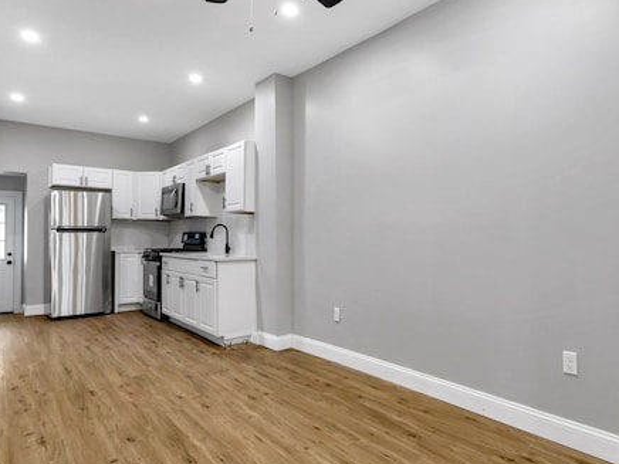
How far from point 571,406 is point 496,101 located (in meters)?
1.85

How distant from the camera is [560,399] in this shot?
7.62 ft

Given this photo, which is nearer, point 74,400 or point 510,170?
point 510,170

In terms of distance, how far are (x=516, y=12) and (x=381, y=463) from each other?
8.94ft

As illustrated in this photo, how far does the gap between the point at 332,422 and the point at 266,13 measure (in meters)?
2.97

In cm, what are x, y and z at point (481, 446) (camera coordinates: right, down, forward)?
(95, 117, 230)

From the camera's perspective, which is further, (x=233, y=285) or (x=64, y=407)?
(x=233, y=285)

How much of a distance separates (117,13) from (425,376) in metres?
3.58

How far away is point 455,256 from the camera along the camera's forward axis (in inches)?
115

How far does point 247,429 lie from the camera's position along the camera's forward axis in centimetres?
259

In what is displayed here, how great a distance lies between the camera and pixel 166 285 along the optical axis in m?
5.78

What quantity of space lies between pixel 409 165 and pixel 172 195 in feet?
13.5

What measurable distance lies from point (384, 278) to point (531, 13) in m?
2.09

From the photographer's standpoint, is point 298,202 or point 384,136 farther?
point 298,202

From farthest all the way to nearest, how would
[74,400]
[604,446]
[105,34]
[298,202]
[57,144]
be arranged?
[57,144] > [298,202] > [105,34] > [74,400] > [604,446]

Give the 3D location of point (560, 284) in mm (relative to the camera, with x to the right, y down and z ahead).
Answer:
(1423, 297, 2352)

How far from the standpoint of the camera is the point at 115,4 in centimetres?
324

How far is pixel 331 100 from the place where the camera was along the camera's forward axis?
4033 millimetres

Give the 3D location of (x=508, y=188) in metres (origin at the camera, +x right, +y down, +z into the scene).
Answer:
(1.25, -0.28, 2.61)

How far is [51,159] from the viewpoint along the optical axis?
6708 millimetres

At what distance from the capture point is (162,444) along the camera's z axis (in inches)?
95.4

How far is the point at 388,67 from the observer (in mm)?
3454

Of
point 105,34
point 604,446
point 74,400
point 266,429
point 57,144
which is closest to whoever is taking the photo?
point 604,446
